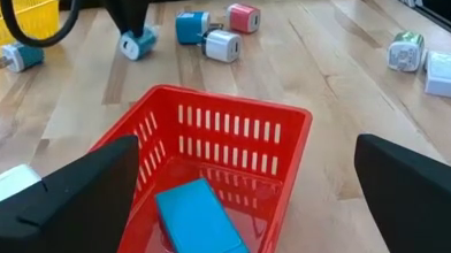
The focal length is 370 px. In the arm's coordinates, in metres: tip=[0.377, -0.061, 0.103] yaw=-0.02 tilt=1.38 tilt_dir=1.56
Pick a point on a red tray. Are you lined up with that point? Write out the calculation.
Red tray: pixel (223, 138)
Where the gripper would land if lowered vertically: below the image
Offset right in the image ~ -0.008 m
Offset up in the image ~ 0.120 m
Image right, in the arm's axes = (cos(yaw), sin(yaw)) = (cos(-0.02), sin(-0.02)) = (1.000, -0.020)
Image up, in the arm's axes = (-sin(yaw), cos(yaw)) = (0.020, 1.000)
Move = offset right * image right + offset up * image up = -0.008 * (1.000, -0.020) + 0.120 * (0.020, 1.000) = (-0.006, 0.120) m
New position = tip + move = (0.377, -0.061) + (-0.006, 0.120) = (0.371, 0.059) m
Distance to move = sqrt((-0.006)**2 + 0.120**2) = 0.120 m
Lined up (within 0.02 m)? 0.120 >= 0.02, so no
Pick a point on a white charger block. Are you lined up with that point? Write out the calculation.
White charger block: pixel (448, 73)
Where the gripper would land if lowered vertically: below the image
Offset right in the image ~ 0.199 m
Offset up in the image ~ 0.214 m
Image right, in the arm's axes = (cos(yaw), sin(yaw)) = (cos(-0.02), sin(-0.02)) = (1.000, -0.020)
Image up, in the arm's axes = (-sin(yaw), cos(yaw)) = (0.020, 1.000)
Move = offset right * image right + offset up * image up = 0.199 * (1.000, -0.020) + 0.214 * (0.020, 1.000) = (0.203, 0.210) m
New position = tip + move = (0.377, -0.061) + (0.203, 0.210) = (0.580, 0.149) m
Distance to move = sqrt(0.203**2 + 0.210**2) = 0.292 m
Lined up (within 0.02 m)? 0.292 >= 0.02, so no
